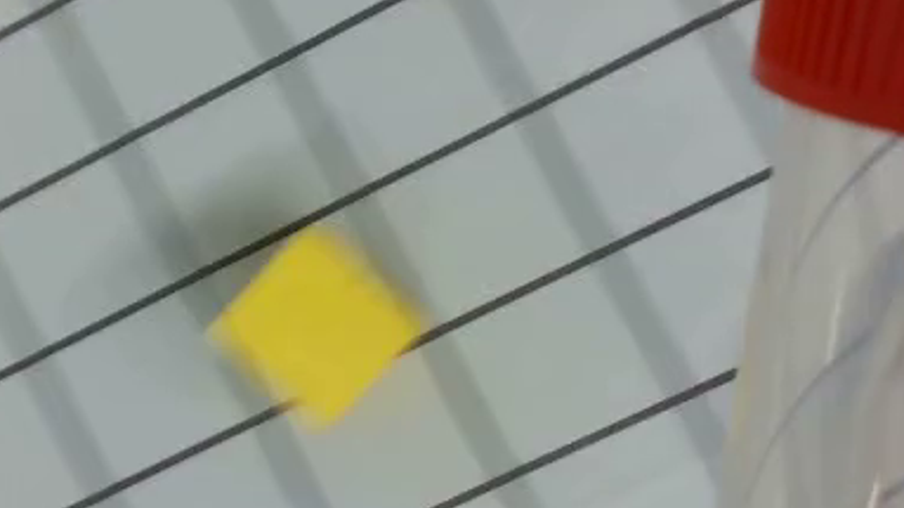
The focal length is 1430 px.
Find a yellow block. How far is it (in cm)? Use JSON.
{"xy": [319, 324], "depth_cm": 32.8}
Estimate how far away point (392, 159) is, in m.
0.36
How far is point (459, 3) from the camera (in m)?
0.35
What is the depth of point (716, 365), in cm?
34.3
